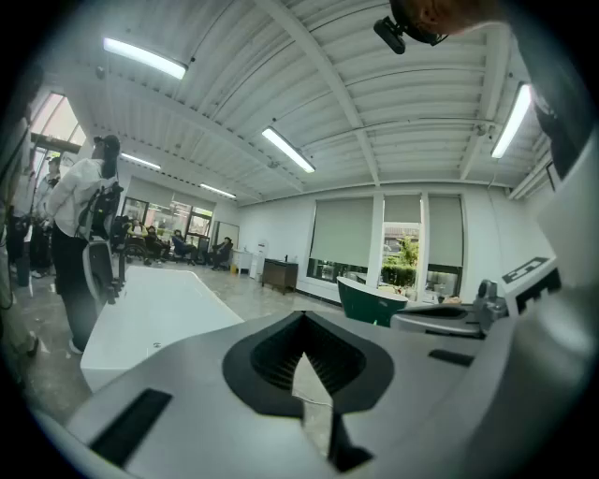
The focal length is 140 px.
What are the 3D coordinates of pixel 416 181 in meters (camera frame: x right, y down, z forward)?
(2.445, -1.222, 2.384)

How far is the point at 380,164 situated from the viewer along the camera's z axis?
239.4 cm

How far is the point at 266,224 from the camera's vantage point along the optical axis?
4.758 metres

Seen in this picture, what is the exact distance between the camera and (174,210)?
3.753 meters

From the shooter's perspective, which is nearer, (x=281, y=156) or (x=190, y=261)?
(x=281, y=156)

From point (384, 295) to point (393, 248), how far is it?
120.6 cm

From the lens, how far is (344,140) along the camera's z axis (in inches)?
79.58

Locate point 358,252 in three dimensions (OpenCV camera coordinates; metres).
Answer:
(1.349, 0.292, 3.119)

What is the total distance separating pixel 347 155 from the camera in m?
2.363

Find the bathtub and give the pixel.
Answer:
[160,318]

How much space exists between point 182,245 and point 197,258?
67.7 centimetres

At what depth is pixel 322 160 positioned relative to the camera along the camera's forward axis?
2.642 m

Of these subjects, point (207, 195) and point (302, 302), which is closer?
point (302, 302)

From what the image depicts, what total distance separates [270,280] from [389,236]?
3.016 metres

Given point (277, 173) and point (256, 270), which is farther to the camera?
point (256, 270)

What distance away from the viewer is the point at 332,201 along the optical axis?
11.961 ft

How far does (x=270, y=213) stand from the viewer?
472.0 cm

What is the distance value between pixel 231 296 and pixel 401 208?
395.9 cm
